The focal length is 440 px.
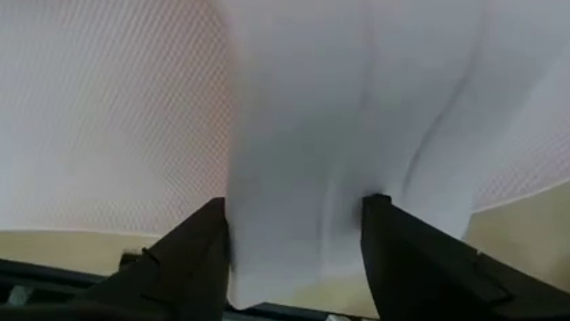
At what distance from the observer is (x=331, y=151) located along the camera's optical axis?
97mm

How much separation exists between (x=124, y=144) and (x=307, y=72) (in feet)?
0.193

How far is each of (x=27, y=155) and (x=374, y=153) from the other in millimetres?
92

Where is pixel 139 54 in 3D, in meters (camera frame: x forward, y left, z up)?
(0.101, 0.035, 0.025)

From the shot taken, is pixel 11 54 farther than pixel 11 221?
No

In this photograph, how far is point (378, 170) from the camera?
0.106m

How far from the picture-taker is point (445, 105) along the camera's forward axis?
10.3 centimetres

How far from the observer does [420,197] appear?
0.118 m

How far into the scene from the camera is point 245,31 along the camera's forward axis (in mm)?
81

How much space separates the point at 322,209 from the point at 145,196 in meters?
0.055

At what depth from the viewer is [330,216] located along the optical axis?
107 mm

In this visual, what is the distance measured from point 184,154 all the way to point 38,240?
10.4 cm

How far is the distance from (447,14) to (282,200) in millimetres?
52

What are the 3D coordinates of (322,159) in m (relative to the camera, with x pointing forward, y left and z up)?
(0.097, -0.008, 0.000)

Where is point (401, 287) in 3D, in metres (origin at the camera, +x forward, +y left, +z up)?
(0.085, -0.022, -0.024)

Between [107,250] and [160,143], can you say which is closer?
[160,143]

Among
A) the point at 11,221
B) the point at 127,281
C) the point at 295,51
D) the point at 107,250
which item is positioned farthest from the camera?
the point at 107,250

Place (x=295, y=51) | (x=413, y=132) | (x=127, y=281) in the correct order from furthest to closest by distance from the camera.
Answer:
(x=413, y=132)
(x=295, y=51)
(x=127, y=281)

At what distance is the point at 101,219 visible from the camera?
0.431 ft

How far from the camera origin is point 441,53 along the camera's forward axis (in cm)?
9.4

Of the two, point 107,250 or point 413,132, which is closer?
point 413,132

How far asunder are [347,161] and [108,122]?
63mm

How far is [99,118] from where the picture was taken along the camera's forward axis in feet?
0.364
